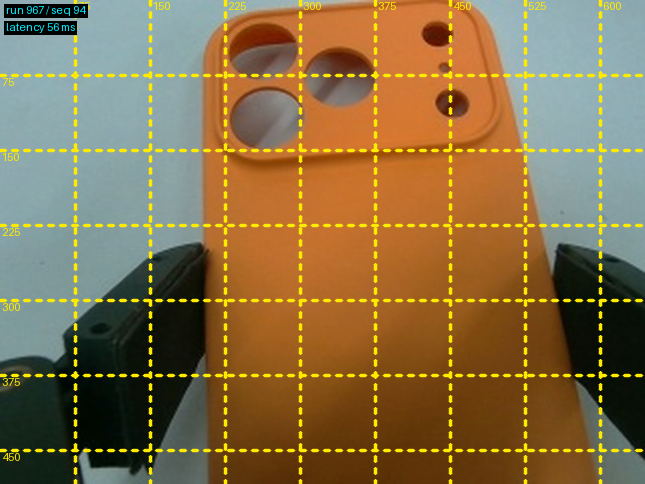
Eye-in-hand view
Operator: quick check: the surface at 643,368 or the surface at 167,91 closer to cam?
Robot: The surface at 643,368, by the look of it.
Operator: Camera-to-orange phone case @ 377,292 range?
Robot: Depth: 3.3 inches.
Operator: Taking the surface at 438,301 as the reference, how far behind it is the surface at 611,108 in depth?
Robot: That's about 1.2 inches.
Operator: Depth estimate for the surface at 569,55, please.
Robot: 4.7 inches from the camera.
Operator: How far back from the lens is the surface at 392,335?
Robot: About 3.2 inches.
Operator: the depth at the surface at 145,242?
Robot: Roughly 4.5 inches.
